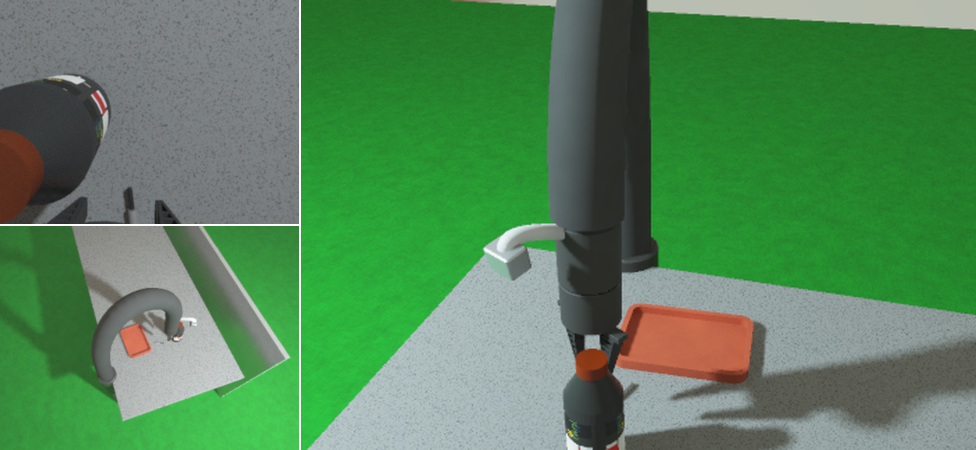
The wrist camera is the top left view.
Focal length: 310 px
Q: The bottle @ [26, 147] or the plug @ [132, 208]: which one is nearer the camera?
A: bottle
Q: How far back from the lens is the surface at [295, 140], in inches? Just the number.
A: 9.5
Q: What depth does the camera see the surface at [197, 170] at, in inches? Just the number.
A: 9.6
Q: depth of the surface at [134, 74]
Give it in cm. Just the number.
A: 22.9
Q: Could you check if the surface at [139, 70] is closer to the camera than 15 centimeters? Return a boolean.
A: false
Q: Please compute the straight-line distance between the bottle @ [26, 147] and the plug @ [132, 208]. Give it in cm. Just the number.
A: 15.3
